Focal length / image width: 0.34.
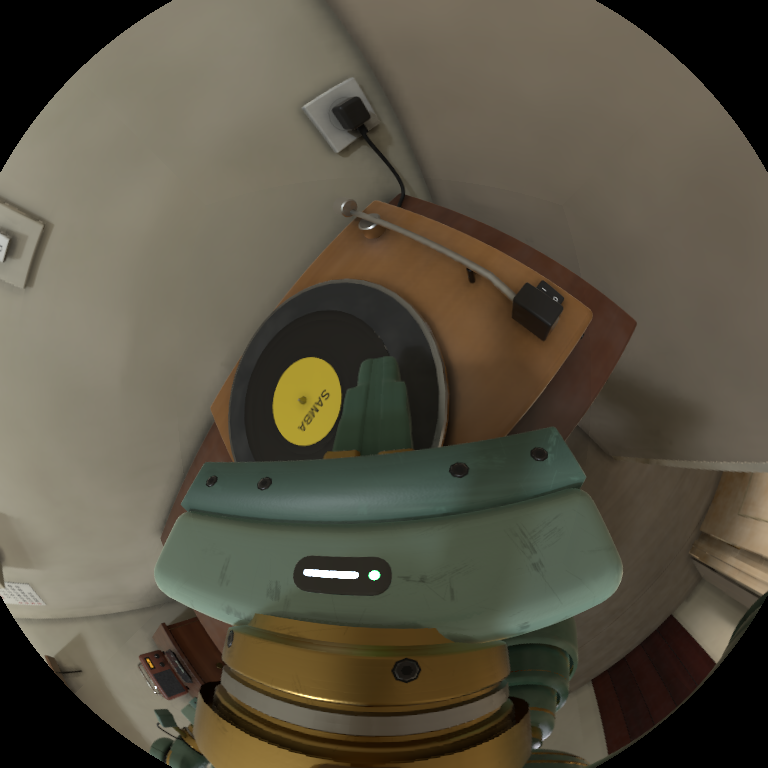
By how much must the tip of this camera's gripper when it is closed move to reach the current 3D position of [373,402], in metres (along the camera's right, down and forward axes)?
(-0.003, 0.014, -0.042)

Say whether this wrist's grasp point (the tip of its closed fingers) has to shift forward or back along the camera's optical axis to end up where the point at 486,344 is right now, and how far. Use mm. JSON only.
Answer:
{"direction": "forward", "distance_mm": 37}

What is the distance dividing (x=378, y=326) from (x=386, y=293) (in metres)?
0.032

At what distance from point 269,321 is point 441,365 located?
20.0cm

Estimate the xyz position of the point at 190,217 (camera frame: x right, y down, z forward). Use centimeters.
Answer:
(-21.4, -18.4, 19.5)

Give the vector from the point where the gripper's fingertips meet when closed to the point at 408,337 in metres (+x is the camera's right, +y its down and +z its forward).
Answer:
(0.020, -0.030, 0.050)

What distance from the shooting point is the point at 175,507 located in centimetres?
42.2

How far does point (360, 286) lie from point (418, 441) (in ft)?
0.483

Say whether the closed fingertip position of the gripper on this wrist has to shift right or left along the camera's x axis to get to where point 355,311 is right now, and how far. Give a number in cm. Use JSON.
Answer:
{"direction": "left", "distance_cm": 2.4}

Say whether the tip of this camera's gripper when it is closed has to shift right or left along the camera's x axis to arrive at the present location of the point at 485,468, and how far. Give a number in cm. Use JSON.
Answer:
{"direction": "right", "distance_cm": 2.5}

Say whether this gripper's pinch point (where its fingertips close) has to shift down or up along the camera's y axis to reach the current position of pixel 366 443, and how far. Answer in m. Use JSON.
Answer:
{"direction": "down", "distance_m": 0.027}

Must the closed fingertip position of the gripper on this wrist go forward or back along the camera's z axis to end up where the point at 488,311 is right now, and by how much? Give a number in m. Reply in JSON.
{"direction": "forward", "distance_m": 0.041}

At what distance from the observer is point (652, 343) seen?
0.787ft

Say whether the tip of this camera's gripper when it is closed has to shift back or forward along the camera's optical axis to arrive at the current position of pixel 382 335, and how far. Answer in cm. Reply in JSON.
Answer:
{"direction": "forward", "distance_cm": 5.9}

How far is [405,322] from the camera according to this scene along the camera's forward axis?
0.206m

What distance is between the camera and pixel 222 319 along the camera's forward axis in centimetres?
31.5

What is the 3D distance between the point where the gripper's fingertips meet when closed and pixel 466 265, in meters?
0.110

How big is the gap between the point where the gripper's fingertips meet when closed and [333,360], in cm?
8.4

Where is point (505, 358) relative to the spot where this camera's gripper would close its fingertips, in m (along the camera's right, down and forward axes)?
(0.092, -0.012, 0.029)

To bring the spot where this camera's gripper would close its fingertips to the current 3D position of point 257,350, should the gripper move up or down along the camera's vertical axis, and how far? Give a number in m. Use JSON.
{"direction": "up", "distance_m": 0.031}
